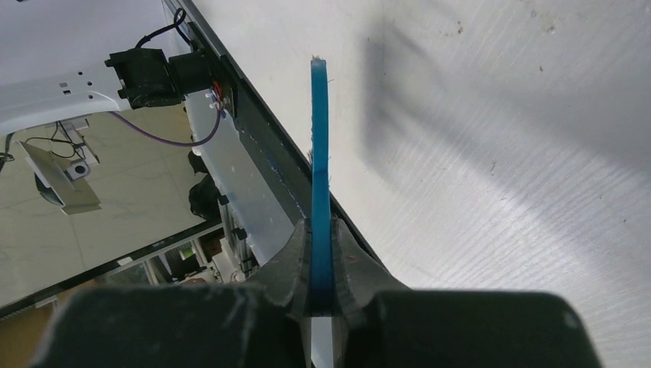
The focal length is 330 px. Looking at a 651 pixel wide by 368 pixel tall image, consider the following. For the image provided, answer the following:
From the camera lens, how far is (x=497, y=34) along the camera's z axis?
5.89 inches

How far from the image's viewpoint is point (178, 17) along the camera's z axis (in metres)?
0.619

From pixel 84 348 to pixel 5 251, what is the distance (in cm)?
328.2

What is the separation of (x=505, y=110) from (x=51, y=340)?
0.586 feet

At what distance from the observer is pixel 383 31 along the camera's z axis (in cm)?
20.8

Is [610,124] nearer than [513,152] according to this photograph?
Yes

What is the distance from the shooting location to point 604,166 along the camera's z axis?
0.437ft

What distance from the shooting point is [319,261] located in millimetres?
108

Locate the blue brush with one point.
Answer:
(319,153)

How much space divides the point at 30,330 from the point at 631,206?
3.077 meters

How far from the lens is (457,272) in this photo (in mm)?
232

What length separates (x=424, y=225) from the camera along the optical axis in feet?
0.804

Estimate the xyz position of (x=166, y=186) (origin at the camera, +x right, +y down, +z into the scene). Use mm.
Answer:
(-1394, -2, 2877)

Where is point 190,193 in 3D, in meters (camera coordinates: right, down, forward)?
(-1.132, 0.055, 2.748)

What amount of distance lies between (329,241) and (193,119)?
0.945 metres

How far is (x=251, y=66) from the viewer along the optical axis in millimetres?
416

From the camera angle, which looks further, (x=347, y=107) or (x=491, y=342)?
(x=347, y=107)

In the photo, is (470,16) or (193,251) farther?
(193,251)
